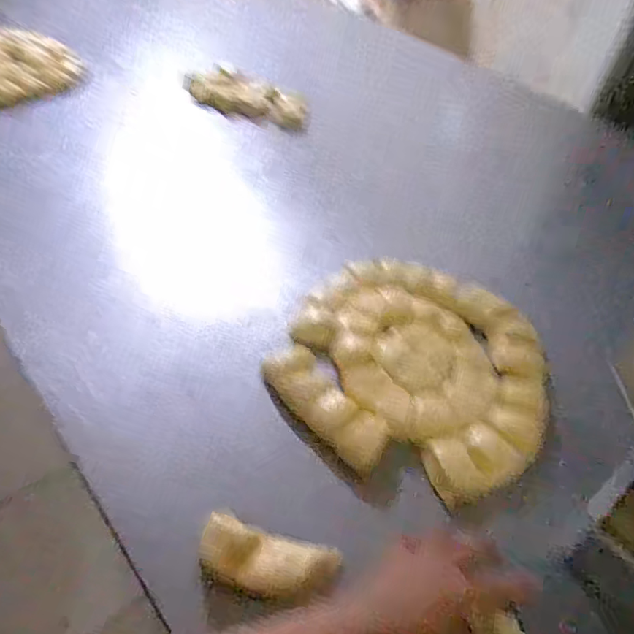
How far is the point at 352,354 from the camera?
562 millimetres

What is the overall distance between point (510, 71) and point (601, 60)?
41.7cm

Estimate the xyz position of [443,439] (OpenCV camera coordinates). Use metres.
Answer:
(0.123, 0.118, 0.497)

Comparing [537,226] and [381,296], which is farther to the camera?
[537,226]

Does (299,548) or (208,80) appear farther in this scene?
(208,80)

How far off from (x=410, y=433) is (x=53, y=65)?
100.3 cm

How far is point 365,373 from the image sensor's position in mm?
545

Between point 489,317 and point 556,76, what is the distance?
231.5 centimetres

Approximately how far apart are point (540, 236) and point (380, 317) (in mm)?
1464

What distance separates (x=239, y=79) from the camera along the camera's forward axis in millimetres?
1082

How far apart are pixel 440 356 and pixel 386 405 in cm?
8.8

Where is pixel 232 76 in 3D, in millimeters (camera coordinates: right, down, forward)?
(-175, -500, 1066)

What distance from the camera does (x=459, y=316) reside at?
2.006ft

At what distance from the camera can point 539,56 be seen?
2426 millimetres

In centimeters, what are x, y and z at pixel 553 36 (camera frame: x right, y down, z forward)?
(109.1, -129.4, 236.8)

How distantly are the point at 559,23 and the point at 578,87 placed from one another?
29.7cm

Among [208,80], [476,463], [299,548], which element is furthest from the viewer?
[208,80]

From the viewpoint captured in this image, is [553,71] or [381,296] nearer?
[381,296]

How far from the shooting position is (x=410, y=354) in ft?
1.829

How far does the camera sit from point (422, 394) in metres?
0.524

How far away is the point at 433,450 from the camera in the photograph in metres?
0.492

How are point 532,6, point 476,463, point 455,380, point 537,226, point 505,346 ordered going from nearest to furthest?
point 476,463, point 455,380, point 505,346, point 537,226, point 532,6

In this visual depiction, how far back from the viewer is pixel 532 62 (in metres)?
2.473
